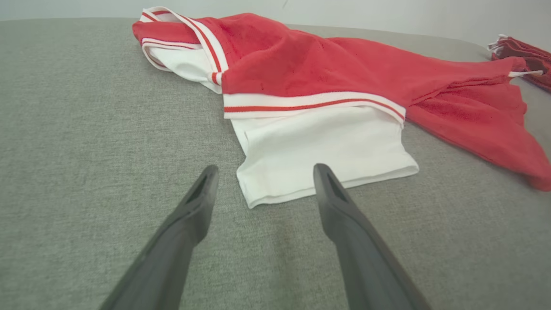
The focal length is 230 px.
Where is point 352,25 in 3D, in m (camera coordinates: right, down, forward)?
(0.205, -0.346, 0.632)

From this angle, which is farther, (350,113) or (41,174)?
(350,113)

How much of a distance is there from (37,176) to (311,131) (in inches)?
7.15

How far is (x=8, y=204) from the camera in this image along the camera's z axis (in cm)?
11.6

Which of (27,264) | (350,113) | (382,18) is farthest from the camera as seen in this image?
(382,18)

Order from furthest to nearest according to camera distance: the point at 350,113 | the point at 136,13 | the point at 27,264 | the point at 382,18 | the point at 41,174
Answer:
1. the point at 382,18
2. the point at 136,13
3. the point at 350,113
4. the point at 41,174
5. the point at 27,264

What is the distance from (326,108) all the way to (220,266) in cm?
13.6

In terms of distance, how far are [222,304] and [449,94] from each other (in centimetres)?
27.6

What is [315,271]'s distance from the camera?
0.129 m

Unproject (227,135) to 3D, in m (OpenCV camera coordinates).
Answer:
(-0.036, -0.015, 0.175)

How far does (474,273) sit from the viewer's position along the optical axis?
0.479ft

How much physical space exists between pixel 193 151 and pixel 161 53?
9.7cm

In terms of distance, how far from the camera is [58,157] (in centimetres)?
13.9

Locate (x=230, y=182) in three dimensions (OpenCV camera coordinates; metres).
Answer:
(-0.030, 0.019, 0.152)

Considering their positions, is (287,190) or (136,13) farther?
(136,13)

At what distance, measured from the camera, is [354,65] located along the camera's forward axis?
0.736 ft

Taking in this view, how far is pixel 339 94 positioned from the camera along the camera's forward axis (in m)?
0.196

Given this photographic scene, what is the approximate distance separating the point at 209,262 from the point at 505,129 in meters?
0.280

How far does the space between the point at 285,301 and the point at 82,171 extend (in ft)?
0.479

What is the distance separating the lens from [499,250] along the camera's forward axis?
16.1 cm

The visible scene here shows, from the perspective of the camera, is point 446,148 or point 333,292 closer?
point 333,292

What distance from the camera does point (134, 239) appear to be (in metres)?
0.120

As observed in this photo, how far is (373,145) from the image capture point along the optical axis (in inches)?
7.49
